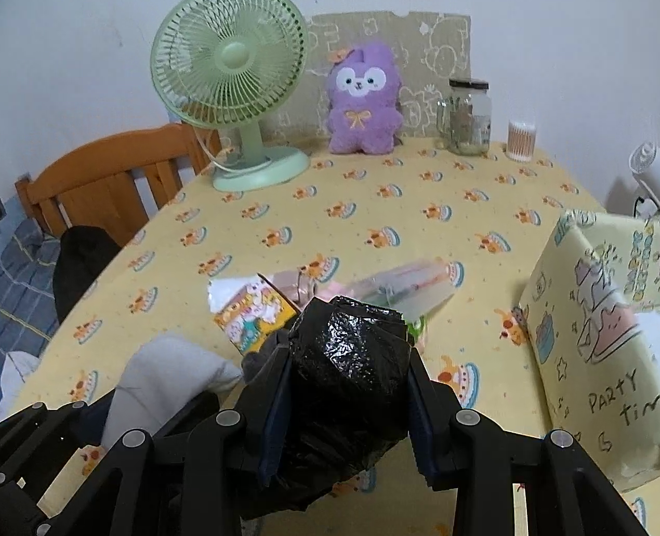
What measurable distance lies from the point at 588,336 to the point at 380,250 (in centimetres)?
21.8

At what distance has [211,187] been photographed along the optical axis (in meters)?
0.521

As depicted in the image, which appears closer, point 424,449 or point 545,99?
point 424,449

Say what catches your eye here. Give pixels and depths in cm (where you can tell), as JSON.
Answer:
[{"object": "glass jar", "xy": [469, 119]}, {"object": "yellow patterned open box", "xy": [624, 334]}, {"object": "cotton-swab tub", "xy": [520, 140], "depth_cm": 47.4}, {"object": "crumpled black plastic bag", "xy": [349, 361], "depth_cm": 9.5}, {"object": "green desk fan", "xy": [229, 91], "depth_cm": 35.4}, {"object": "purple plush toy", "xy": [361, 98], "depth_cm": 50.0}]

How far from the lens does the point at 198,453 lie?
0.061 metres

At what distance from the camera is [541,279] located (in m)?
0.181

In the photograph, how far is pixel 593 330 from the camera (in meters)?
0.113

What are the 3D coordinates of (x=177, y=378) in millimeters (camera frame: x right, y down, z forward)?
(-72, 52, 133)

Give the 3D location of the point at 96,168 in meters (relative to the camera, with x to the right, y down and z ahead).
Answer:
(-0.678, -0.290, 0.712)

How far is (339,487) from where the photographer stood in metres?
0.146

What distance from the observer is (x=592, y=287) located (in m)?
0.118

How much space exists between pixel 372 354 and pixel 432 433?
0.033m

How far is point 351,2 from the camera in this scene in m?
0.463

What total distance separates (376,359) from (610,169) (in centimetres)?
88.2

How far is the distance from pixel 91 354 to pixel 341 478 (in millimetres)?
275

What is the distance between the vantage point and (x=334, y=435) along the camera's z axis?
0.097m

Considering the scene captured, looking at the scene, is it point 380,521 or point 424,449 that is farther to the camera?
point 380,521

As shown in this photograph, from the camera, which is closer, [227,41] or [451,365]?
[451,365]
